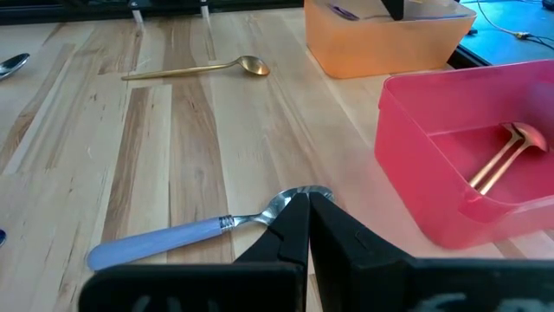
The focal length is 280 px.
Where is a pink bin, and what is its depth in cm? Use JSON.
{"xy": [445, 108], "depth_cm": 26.2}
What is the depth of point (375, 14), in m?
0.419
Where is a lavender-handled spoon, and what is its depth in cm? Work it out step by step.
Position in the image: (124, 250)
Edges: (87, 263), (331, 191)
Size in pixels = √((331 - 87)² + (263 - 191)²) = 254 px
Real size ≈ 16.9 cm
Distance from the camera = focal length · real size / size in pixels = 280 · 16.9 / 254 = 18.6 cm
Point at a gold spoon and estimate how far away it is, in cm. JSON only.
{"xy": [253, 64], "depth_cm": 34.6}
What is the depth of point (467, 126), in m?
0.282
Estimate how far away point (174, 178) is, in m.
0.232
